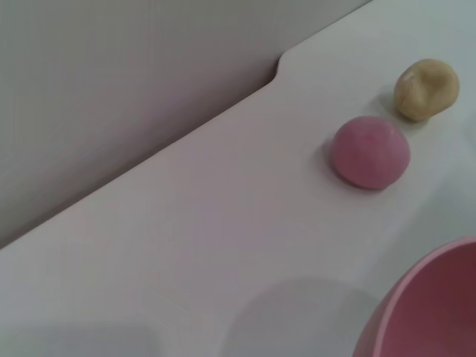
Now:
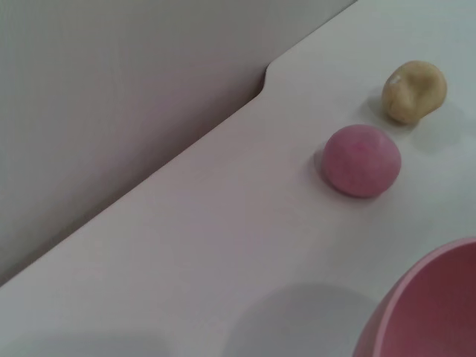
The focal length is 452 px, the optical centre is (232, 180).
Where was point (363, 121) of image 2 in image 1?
[373, 116]
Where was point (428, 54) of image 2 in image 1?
[441, 55]
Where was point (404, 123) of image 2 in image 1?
[414, 121]
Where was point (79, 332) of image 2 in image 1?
[79, 301]
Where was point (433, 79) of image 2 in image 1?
[446, 78]
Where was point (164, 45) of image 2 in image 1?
[181, 22]
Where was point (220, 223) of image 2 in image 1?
[225, 205]
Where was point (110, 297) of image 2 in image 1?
[112, 270]
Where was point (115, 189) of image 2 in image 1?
[122, 166]
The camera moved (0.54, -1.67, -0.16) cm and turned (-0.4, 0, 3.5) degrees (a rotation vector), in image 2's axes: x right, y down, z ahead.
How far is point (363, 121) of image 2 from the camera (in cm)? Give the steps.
Same point in image 1: (373, 116)
Lens distortion: small
Without the rotation = (373, 116) rotated by (0.4, 0, -3.5) degrees = (369, 104)
Parallax in y = 104 - 121 = -17 px
Pixels from centre = 104 - 180 = -76 px
Depth = (focal length * move down - pixels from centre * move ahead) / parallax = (452 * (-1.67) - (-76) * (-0.16)) / (-17) = (-754.84 - 12.16) / (-17) = -767 / (-17) = 45.1 cm
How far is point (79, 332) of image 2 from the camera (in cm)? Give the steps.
Same point in image 1: (79, 301)
Lens distortion: small
Without the rotation = (79, 301) rotated by (0.4, 0, -3.5) degrees = (87, 307)
Parallax in y = 307 - 332 = -25 px
Pixels from centre = 307 - 180 = 127 px
Depth = (focal length * move down - pixels from centre * move ahead) / parallax = (452 * (-1.67) - 127 * (-0.16)) / (-25) = (-754.84 - (-20.32)) / (-25) = -734.52 / (-25) = 29.4 cm
